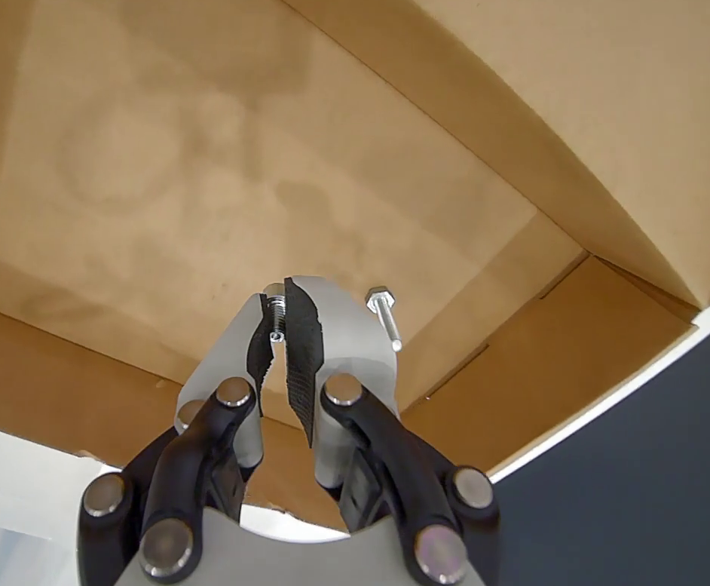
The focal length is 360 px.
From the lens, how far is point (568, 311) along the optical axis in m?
0.198

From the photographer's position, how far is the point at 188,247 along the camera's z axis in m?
0.172

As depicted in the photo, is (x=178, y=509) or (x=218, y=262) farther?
(x=218, y=262)

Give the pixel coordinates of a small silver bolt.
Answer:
[274,317]

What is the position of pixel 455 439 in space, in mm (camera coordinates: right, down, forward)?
(57, 86, 216)

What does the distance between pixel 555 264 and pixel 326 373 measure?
0.164 m

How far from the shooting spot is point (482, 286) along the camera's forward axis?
0.208 metres

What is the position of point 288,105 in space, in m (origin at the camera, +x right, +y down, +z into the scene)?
(-0.028, -0.076, 0.146)

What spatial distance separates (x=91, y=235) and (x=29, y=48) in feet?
0.258

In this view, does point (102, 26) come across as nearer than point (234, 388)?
No

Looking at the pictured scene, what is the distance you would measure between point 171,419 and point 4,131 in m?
0.162

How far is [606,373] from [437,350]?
0.087 meters

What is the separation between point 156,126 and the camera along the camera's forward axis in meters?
0.142

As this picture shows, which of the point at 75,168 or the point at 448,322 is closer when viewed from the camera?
the point at 75,168

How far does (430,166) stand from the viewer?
16.8cm

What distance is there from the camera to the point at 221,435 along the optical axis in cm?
7.5

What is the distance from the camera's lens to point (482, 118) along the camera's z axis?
122 mm

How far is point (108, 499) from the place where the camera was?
0.062m
